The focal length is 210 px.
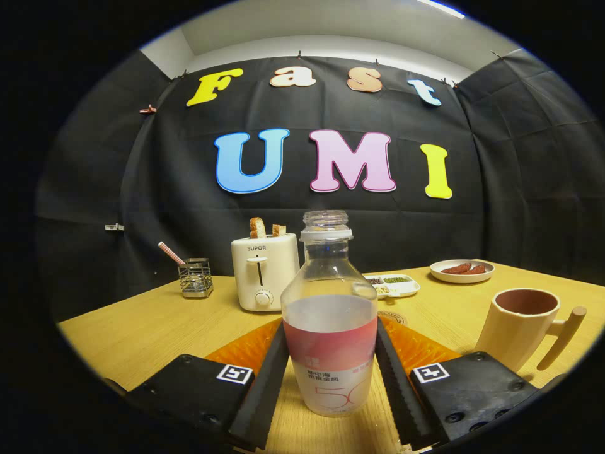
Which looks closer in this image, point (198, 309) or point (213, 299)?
point (198, 309)

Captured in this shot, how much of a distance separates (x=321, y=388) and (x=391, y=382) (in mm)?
59

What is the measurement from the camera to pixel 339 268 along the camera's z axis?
109 mm

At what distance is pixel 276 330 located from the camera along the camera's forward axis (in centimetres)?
11.9

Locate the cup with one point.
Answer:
(516,328)

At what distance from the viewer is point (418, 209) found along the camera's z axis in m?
0.760

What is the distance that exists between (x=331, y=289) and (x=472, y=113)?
150.2 centimetres

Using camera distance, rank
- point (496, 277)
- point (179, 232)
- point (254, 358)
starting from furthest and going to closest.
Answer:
point (179, 232), point (496, 277), point (254, 358)

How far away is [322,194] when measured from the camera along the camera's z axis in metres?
0.736

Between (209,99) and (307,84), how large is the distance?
0.483 metres

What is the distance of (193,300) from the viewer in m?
0.423

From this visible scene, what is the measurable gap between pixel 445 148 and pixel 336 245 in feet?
3.523

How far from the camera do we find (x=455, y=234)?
773 millimetres

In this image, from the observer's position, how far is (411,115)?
0.779 meters

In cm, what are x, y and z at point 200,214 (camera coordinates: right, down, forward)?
(-39.0, -5.9, 71.9)

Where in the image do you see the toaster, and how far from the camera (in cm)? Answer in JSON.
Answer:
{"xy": [264, 271], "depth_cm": 36.5}

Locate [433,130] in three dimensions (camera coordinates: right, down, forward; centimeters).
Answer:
(63.3, -57.9, 78.4)

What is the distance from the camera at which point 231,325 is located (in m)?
0.301

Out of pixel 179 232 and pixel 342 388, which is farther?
pixel 179 232
